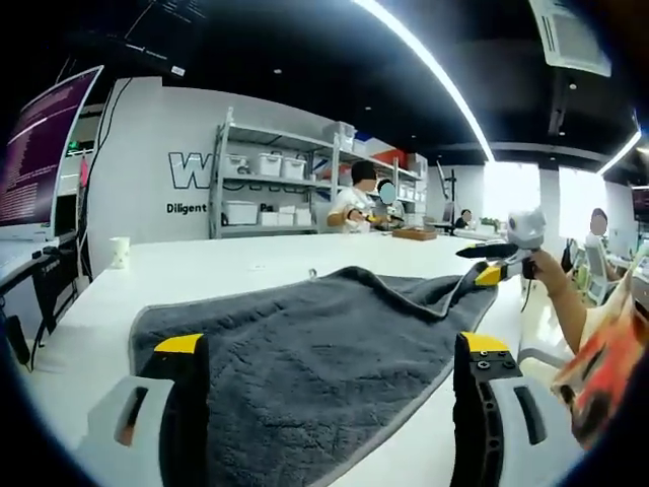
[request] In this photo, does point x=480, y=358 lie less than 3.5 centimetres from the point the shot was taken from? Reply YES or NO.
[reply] NO
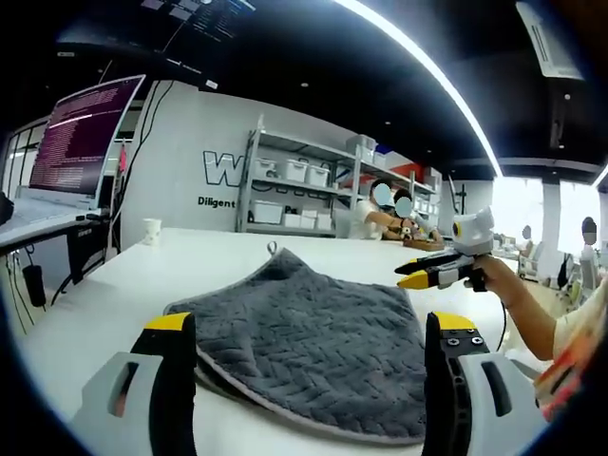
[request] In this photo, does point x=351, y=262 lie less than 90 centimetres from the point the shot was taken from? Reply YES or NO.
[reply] YES
